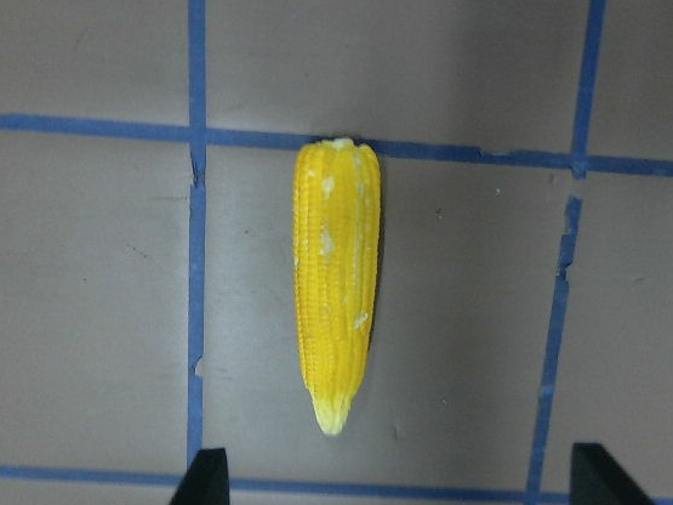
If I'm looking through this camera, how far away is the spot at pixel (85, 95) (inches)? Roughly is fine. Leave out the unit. 12
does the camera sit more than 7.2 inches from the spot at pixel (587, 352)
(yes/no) yes
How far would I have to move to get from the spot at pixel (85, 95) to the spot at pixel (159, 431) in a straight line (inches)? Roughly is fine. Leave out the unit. 8
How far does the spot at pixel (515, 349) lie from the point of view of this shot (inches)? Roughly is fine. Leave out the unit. 14
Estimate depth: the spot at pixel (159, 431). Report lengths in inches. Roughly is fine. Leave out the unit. 14
